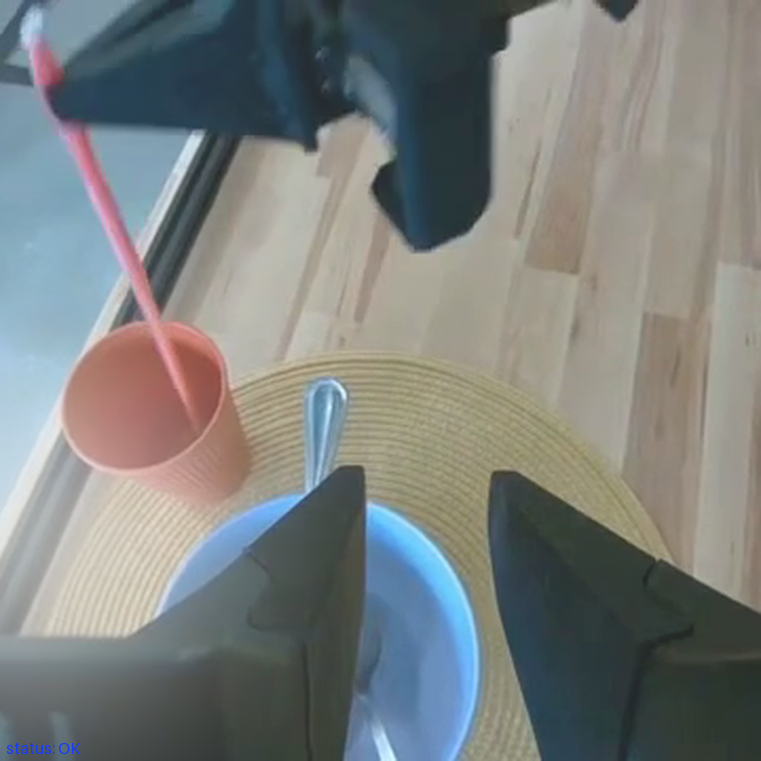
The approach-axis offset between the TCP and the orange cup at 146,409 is 26.7 cm.
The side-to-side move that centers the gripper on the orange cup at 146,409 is 14.3 cm left.
